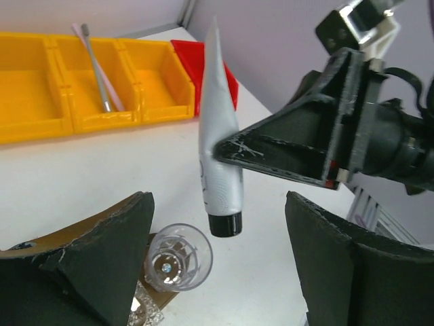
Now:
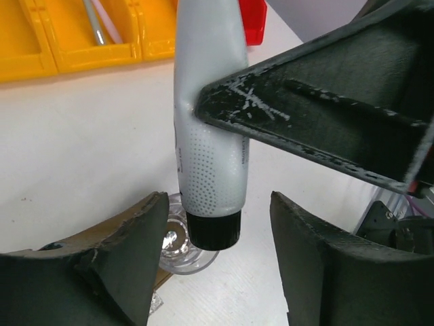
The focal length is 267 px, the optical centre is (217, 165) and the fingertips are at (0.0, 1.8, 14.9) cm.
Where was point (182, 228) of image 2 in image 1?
[175, 261]
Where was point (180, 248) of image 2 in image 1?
[173, 279]
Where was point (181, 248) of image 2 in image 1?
[174, 278]
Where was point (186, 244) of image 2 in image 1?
[179, 275]
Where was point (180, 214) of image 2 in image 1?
[173, 248]
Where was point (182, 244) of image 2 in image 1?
[175, 275]
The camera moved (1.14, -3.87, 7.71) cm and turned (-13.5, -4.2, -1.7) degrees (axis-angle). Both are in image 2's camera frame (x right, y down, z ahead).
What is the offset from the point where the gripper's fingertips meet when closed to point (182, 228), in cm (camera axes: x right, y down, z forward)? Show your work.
In image 1: (175, 261)
Lens distortion: small
Without the rotation = (175, 261) rotated by (13.5, 4.2, 1.7) degrees = (195, 193)
Shift in y = 193 − 228 = -35 px
Pixels from centre = 193 − 165 = 28 px
Depth = (focal length × move down − pixels from centre × move ahead) ÷ shift = (267 × (-3.87) − 28 × 7.71) ÷ (-35) = (-1033.29 − 215.88) ÷ (-35) = -1249.17 ÷ (-35) = 35.7 cm
Right of the camera = (x − centre x) × depth ÷ focal length = (182 − 217) × 35.7 ÷ 267 = -4.7 cm
Down from the camera = (y − centre y) × depth ÷ focal length = (228 − 165) × 35.7 ÷ 267 = 8.4 cm
Offset = (right, down, depth) − fingertips = (-4.7, 8.4, 35.7) − (0.0, 1.8, 14.9) = (-4.7, 6.6, 20.8) cm
Is that point where the fingertips would close? no
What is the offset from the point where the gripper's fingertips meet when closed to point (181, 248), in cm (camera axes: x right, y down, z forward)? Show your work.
In image 1: (174, 278)
Lens distortion: small
Without the rotation = (174, 278) rotated by (13.5, 4.2, 1.7) degrees = (194, 208)
Shift in y = 208 − 248 = -40 px
Pixels from centre = 208 − 165 = 43 px
Depth = (focal length × move down − pixels from centre × move ahead) ÷ shift = (267 × (-3.87) − 43 × 7.71) ÷ (-40) = (-1033.29 − 331.53) ÷ (-40) = -1364.82 ÷ (-40) = 34.1 cm
Right of the camera = (x − centre x) × depth ÷ focal length = (181 − 217) × 34.1 ÷ 267 = -4.6 cm
Down from the camera = (y − centre y) × depth ÷ focal length = (248 − 165) × 34.1 ÷ 267 = 10.6 cm
Offset = (right, down, depth) − fingertips = (-4.6, 10.6, 34.1) − (0.0, 1.8, 14.9) = (-4.6, 8.8, 19.2) cm
Is that point where the fingertips would close? no
